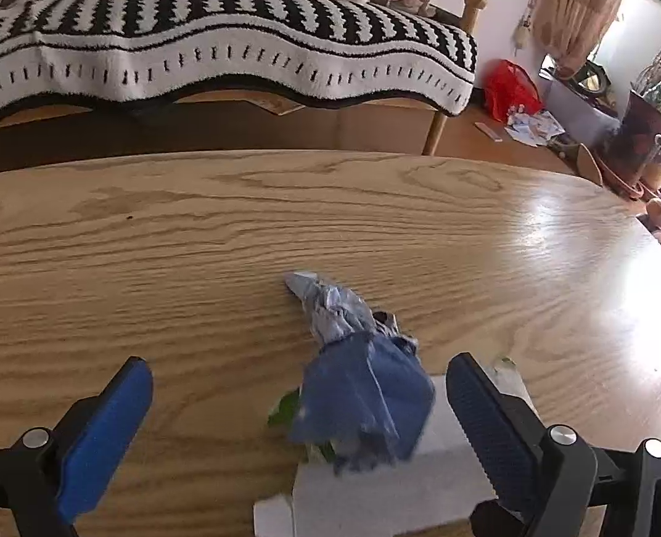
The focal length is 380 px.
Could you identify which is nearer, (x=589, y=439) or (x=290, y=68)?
(x=589, y=439)

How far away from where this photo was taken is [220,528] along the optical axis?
11.3 cm

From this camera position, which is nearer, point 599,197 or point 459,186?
point 459,186

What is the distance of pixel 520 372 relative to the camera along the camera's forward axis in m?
0.196

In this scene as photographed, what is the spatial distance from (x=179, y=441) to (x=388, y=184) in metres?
0.233

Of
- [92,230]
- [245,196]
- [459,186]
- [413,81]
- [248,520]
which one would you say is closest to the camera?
[248,520]

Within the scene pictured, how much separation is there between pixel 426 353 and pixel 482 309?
0.189ft

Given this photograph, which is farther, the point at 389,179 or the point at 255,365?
the point at 389,179

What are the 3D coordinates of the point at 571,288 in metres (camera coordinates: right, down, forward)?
(0.197, 0.018, 0.263)

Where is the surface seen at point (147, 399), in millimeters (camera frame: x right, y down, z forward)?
(-54, 40, 98)

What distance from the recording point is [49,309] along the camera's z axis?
0.149 meters

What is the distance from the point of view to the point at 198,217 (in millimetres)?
216

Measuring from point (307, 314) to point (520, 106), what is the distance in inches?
86.82

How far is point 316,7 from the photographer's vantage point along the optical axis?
0.662 metres

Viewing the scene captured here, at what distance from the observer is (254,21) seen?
60.0 centimetres

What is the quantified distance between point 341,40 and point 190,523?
2.664ft

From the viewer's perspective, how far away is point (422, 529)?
12.6cm

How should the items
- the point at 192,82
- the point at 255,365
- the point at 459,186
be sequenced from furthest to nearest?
1. the point at 192,82
2. the point at 459,186
3. the point at 255,365

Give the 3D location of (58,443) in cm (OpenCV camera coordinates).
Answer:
(-5.7, 3.9, 6.0)

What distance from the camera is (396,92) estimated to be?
2.737 ft

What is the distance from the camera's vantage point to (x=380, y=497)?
128mm

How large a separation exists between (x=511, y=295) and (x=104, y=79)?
690 mm

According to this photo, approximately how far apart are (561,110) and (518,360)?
2.566 m
